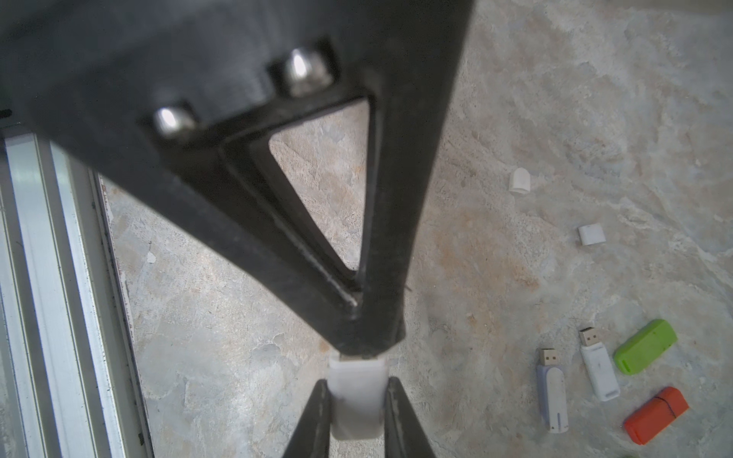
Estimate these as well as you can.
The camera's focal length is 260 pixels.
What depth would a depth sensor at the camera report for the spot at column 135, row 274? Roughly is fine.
201 millimeters
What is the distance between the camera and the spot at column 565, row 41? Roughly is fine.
263 millimeters
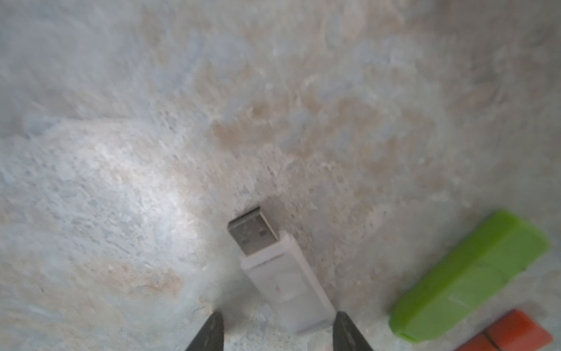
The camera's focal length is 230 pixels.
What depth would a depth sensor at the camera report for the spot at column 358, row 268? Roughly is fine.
85 millimeters
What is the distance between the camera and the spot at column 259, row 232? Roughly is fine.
73 millimeters
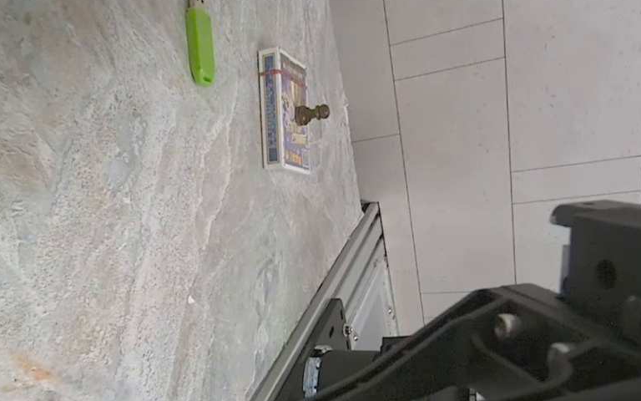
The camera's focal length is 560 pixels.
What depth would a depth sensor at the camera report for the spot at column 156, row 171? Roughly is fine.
317 millimeters
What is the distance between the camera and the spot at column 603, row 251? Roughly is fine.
137 millimeters
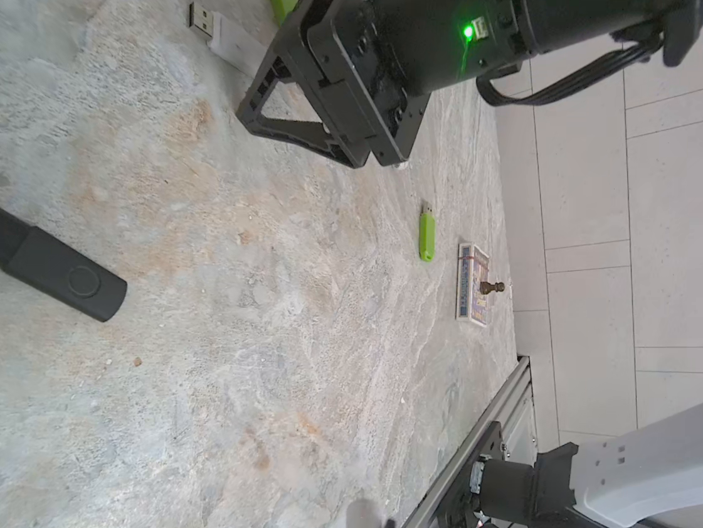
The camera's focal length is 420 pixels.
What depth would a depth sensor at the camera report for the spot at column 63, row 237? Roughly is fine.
169 millimeters
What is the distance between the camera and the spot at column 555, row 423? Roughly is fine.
752 millimeters
